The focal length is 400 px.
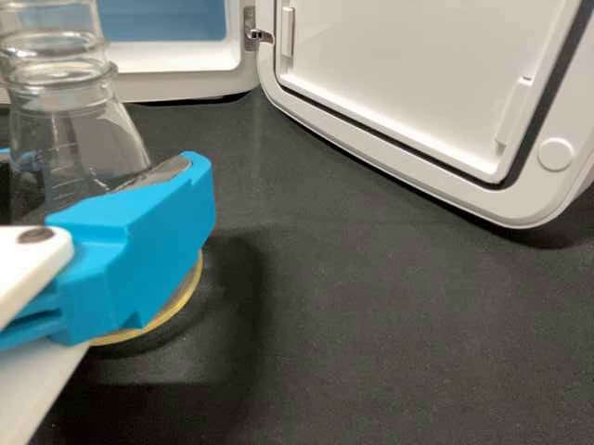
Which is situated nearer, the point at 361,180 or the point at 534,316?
the point at 534,316

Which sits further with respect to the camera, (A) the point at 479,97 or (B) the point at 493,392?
(A) the point at 479,97

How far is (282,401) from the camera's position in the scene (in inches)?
6.15

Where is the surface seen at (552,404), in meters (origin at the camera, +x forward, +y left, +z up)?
(0.156, -0.099, -0.070)

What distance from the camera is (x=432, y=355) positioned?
0.565 feet

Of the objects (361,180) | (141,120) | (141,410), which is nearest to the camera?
(141,410)

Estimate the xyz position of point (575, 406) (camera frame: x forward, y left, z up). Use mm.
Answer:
(156, -108, -70)

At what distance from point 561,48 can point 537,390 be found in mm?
143

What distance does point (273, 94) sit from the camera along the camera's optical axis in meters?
0.35

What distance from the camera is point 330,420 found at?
15.1cm

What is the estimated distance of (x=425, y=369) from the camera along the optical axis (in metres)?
0.17

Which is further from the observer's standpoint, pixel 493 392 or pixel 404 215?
pixel 404 215

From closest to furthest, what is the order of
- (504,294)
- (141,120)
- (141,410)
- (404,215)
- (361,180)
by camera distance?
(141,410) < (504,294) < (404,215) < (361,180) < (141,120)

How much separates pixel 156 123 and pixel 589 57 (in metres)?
0.29

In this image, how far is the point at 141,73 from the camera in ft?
1.15

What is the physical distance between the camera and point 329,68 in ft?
0.95

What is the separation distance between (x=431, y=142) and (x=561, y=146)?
0.07 m

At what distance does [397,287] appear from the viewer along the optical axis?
201 mm

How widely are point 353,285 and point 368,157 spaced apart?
11.2 cm

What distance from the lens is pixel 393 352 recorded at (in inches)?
6.81

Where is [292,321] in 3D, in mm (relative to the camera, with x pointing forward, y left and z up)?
(185, 0, -45)

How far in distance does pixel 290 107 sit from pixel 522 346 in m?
0.24
